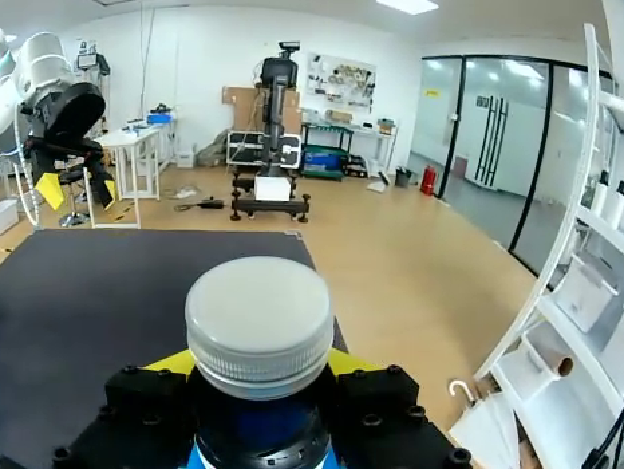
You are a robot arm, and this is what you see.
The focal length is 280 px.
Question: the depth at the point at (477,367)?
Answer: About 1.28 meters

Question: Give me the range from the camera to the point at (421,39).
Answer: About 3.60 meters

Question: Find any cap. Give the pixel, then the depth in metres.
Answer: (260,319), 0.06 meters

